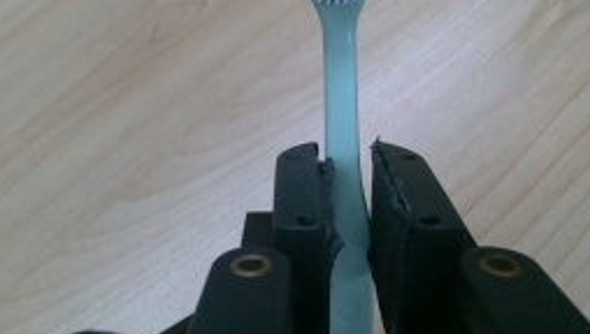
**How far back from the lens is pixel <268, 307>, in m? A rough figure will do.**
The depth is 0.06 m.

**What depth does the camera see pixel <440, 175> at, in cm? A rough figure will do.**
Roughly 21 cm.

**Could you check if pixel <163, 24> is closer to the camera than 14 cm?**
No

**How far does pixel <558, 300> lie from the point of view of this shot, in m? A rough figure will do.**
The depth is 0.06 m.

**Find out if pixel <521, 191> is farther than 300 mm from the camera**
No

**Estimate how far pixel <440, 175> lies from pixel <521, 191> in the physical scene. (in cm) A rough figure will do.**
I'd say 3 cm.

